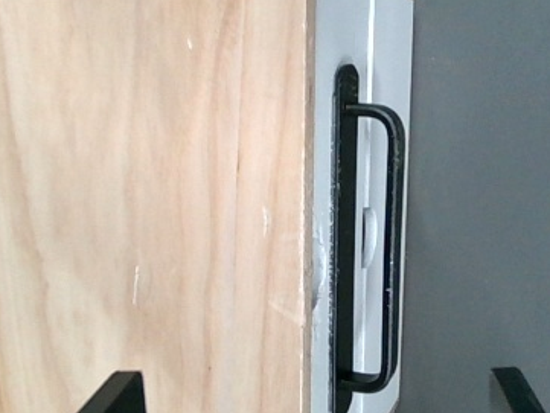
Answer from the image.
real length of the handle = 16.6 cm.
